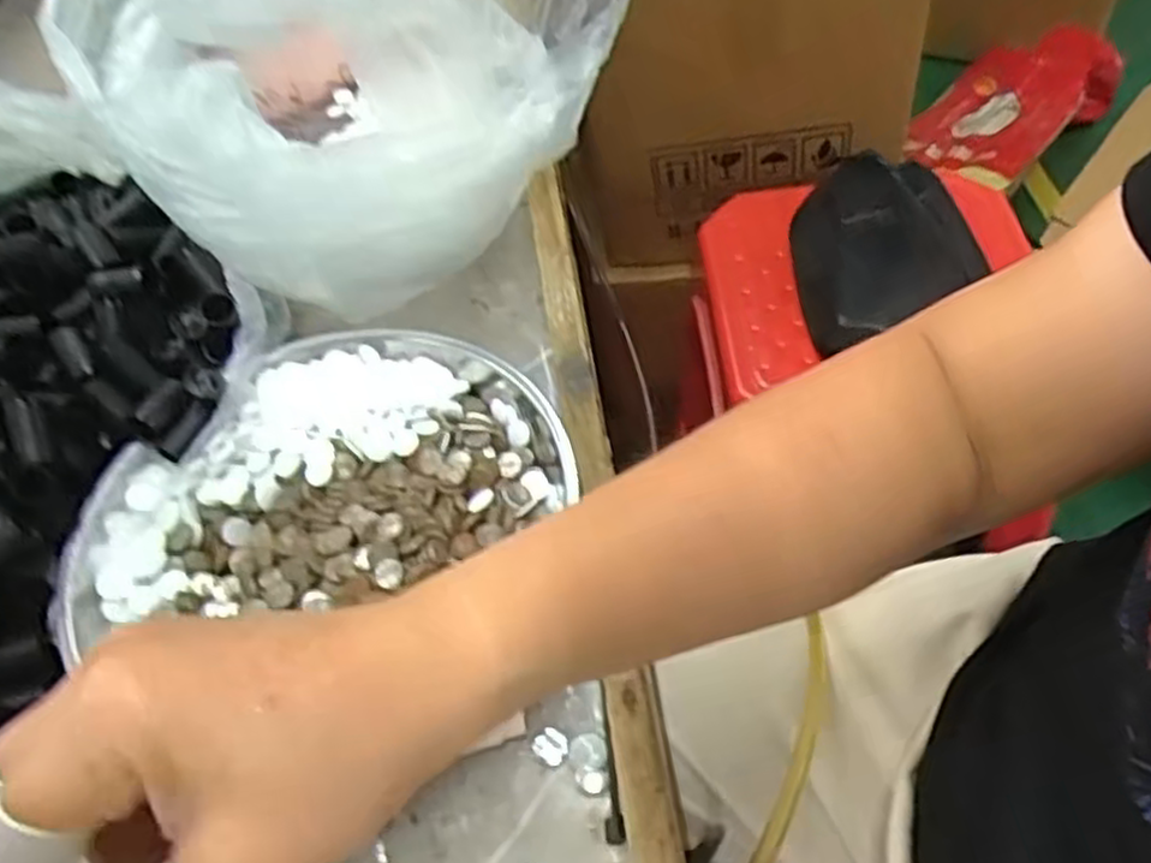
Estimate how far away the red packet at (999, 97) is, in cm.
141.7
